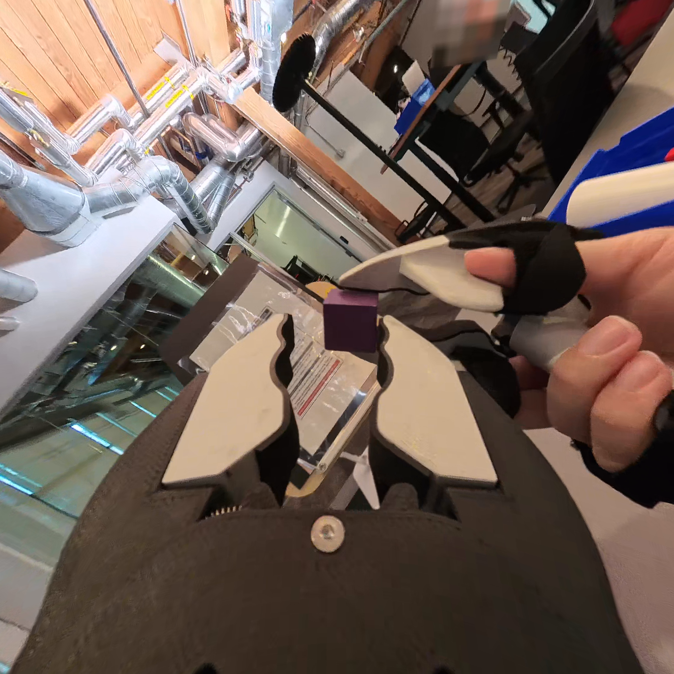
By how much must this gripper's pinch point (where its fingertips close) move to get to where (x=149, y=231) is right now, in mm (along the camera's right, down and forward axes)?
(-1660, -921, 2355)

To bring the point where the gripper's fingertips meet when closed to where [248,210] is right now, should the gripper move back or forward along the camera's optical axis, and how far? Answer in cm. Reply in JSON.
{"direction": "forward", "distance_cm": 381.2}

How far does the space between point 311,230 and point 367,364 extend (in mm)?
4325

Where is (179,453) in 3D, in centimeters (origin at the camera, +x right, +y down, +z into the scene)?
(-3.7, 2.7, 6.6)

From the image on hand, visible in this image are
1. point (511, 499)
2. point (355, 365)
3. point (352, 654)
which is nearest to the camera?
point (352, 654)

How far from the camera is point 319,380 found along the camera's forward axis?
0.496 meters

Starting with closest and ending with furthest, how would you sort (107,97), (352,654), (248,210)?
(352,654) < (107,97) < (248,210)

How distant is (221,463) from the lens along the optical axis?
0.212ft

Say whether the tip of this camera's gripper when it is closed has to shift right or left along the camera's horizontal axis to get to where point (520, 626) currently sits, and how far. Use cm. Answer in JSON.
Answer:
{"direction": "right", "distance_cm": 2.7}

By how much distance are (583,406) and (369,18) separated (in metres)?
6.437

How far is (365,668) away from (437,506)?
0.112ft

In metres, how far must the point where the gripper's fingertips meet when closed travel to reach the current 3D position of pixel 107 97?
3.125

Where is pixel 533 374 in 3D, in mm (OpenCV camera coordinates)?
(99, 19, 143)

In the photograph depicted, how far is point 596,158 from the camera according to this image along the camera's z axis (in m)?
0.456

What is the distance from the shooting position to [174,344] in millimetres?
587

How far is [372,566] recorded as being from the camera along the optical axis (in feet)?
0.150

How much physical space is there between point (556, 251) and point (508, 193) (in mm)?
3297

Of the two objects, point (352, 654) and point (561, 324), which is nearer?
point (352, 654)

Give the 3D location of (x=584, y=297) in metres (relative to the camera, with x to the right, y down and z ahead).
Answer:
(0.115, -0.018, 0.131)

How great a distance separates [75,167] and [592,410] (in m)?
2.863

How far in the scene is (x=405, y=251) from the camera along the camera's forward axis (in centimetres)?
13.5

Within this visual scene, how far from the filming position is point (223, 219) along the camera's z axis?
3877 millimetres

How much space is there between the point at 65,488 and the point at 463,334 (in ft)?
16.584

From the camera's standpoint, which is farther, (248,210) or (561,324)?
(248,210)

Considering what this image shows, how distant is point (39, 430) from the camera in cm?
387.3

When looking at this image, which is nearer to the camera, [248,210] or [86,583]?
[86,583]

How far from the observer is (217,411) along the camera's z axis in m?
0.077
